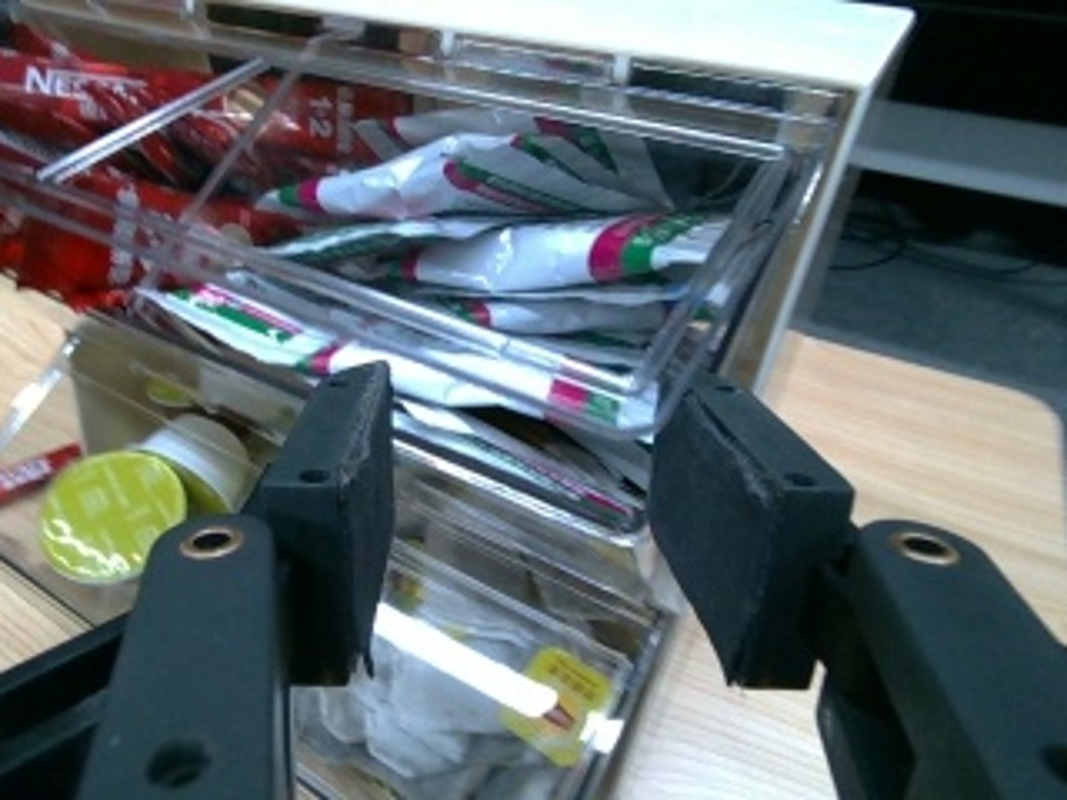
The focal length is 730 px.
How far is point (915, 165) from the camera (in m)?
1.582
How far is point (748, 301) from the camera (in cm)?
12.4
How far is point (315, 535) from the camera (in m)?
0.073
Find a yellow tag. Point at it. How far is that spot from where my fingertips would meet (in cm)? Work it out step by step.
Where the fingertips would meet: pixel (523, 442), depth ≈ 11.2 cm
Yellow tag: pixel (551, 731), depth ≈ 21.9 cm
Forward = object depth − fingertip depth = 21.9 − 11.2 = 10.7 cm
Right of the fingertips ≈ 1.7 cm
Down from the fingertips ≈ 9.4 cm
Total distance = √(forward² + right² + down²) = √(10.7² + 1.7² + 9.4²) = 14.3 cm
